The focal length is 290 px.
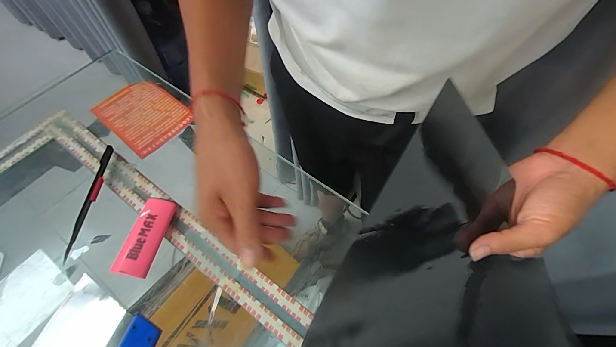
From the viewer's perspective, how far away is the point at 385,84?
28.8 cm

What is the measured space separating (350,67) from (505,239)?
0.218m

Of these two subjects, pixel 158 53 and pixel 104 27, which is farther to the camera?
pixel 158 53

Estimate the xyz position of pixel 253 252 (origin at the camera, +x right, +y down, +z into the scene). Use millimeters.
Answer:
(-48, 69, 251)

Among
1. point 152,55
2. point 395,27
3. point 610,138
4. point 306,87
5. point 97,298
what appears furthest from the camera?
point 152,55

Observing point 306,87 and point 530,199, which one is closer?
point 530,199

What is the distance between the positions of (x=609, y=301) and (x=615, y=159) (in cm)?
63.5

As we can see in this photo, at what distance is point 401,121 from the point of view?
15.64 inches

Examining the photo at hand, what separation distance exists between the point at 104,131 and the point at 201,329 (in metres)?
0.443

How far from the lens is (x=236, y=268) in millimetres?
324

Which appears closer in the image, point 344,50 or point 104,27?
point 344,50

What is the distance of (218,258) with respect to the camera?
1.080 ft

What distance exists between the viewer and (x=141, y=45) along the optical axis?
3.825 feet

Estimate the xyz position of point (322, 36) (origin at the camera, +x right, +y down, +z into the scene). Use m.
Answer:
(0.014, -0.127, 0.266)

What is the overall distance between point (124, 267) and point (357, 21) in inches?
13.21

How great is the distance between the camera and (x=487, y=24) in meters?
0.205

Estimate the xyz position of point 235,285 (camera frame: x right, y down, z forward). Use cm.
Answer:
(-8.0, 12.3, 31.5)

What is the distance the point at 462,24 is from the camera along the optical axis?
20.8 centimetres

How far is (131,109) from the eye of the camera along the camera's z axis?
1.449 ft

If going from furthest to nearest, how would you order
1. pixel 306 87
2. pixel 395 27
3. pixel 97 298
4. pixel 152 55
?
pixel 152 55 → pixel 97 298 → pixel 306 87 → pixel 395 27

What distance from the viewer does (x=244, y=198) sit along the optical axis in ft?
0.795

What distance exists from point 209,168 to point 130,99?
0.304 meters

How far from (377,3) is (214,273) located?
0.998ft
